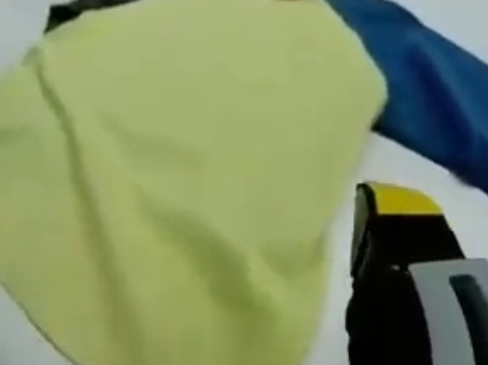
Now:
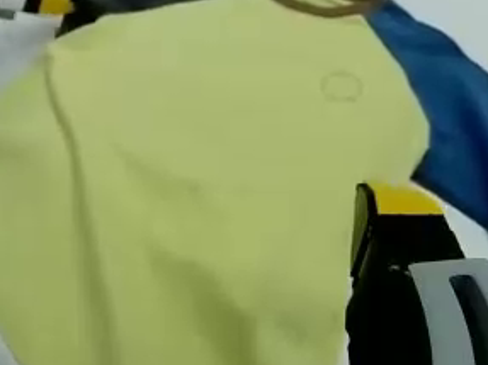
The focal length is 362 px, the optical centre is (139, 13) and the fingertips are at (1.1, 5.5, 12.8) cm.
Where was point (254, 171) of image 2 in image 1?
[234, 134]
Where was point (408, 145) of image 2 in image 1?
[368, 101]
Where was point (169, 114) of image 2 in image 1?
[152, 91]
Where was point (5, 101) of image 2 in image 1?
[0, 94]
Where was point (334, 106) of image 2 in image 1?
[302, 74]
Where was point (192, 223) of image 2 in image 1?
[186, 184]
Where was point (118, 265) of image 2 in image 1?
[122, 229]
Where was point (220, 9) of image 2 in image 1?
out of view
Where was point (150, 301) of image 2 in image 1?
[156, 259]
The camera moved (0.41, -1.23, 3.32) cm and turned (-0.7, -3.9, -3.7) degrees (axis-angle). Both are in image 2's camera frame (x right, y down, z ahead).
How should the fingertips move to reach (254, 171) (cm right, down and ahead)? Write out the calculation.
In image 1: (234, 134)
Lens distortion: too large to triangulate
Depth ≈ 18.9 cm
Right of the camera ≈ 6.7 cm
Down from the camera ≈ 9.2 cm
Offset = (right, down, depth) − fingertips = (6.7, 9.2, 18.9) − (1.1, 5.5, 12.8) = (5.6, 3.7, 6.1) cm
Between the fingers? no
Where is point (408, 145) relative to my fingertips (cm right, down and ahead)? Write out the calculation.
In image 1: (368, 101)
Lens distortion: too large to triangulate
Depth ≈ 17.0 cm
Right of the camera ≈ 17.0 cm
Down from the camera ≈ 8.3 cm
Offset = (right, down, depth) − fingertips = (17.0, 8.3, 17.0) − (1.1, 5.5, 12.8) = (15.9, 2.8, 4.2) cm
Between the fingers? no
